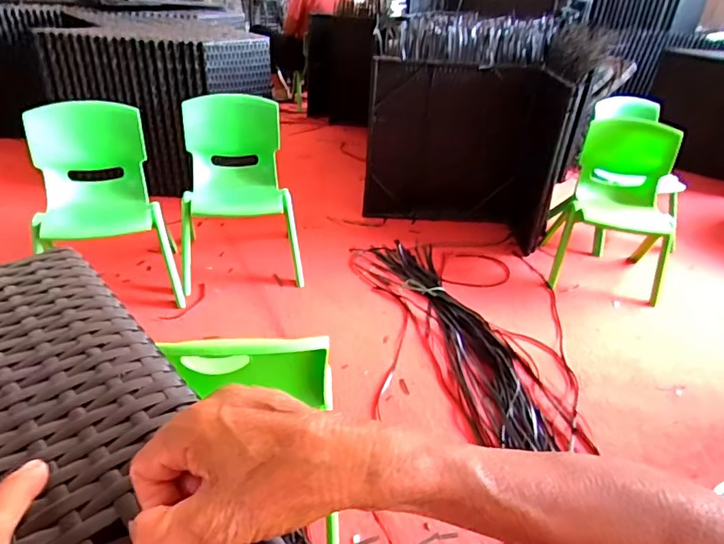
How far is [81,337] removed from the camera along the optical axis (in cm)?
35.1

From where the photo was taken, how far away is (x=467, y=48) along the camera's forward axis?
1743mm

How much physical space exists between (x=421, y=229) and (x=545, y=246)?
46.7 cm

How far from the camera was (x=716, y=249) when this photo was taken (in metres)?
2.36

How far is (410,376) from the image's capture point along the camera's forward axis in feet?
4.29

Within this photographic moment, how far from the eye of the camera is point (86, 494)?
0.26 meters

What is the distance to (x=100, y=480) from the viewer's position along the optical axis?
0.27 m

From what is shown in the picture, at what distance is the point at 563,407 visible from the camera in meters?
1.23

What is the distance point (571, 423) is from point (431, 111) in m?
1.24

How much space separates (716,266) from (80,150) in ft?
8.67

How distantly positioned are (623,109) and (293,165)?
145.9cm

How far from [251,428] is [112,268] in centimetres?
158.6

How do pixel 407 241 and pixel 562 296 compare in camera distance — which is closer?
pixel 562 296

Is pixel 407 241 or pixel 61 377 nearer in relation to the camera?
pixel 61 377

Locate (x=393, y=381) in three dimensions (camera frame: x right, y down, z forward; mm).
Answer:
(78, 272, 1281)

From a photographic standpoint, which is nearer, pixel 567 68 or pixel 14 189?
pixel 567 68

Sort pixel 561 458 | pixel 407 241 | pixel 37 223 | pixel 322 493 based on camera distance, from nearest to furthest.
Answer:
pixel 322 493
pixel 561 458
pixel 37 223
pixel 407 241

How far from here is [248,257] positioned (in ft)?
5.78

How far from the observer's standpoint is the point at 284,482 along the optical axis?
0.20 meters

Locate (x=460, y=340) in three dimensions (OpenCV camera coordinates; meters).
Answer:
(0.273, 0.190, 1.418)

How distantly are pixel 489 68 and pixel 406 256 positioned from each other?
2.312ft

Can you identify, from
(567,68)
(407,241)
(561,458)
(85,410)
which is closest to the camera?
(561,458)

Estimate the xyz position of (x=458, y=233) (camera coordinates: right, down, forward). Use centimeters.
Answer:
(37.0, -14.8, 196.3)
